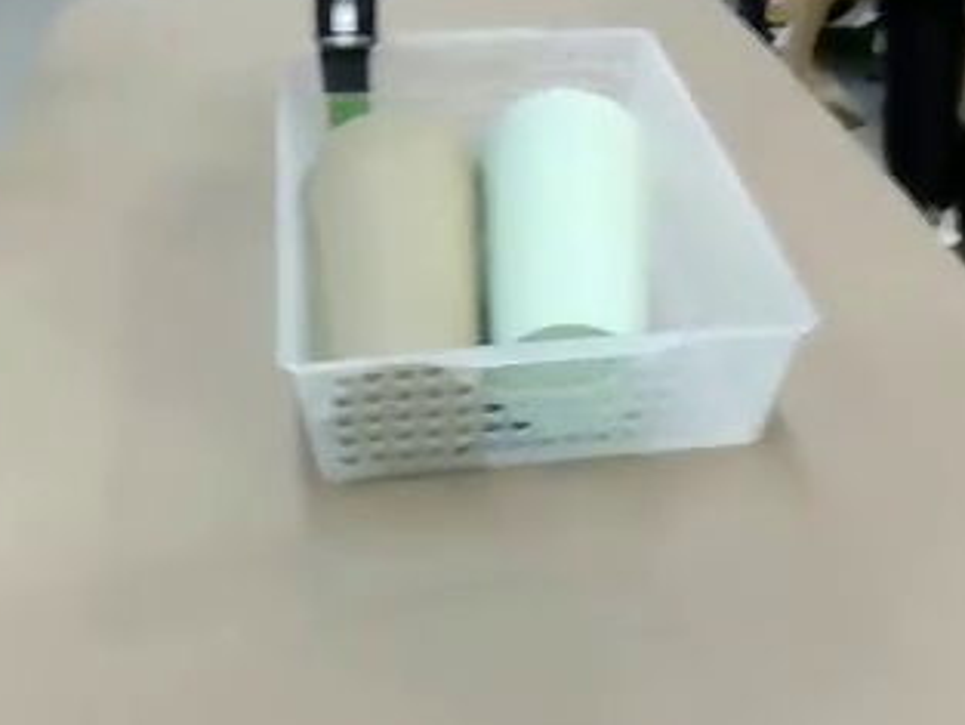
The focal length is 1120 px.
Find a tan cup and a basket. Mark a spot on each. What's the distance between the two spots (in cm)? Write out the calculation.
Tan cup: pixel (393, 232), depth ≈ 46.3 cm
Basket: pixel (537, 402), depth ≈ 44.0 cm
Offset in the image plane ≈ 9.4 cm
Depth offset = 46.3 - 44.0 = 2.3 cm
Total distance = sqrt(offset in the image plane^2 + depth offset^2) = sqrt(9.4^2 + 2.3^2) = 9.7 cm
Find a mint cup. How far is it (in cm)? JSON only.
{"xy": [562, 217], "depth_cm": 47.8}
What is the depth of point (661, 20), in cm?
86.1
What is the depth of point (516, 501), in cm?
46.1
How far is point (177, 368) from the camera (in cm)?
52.7
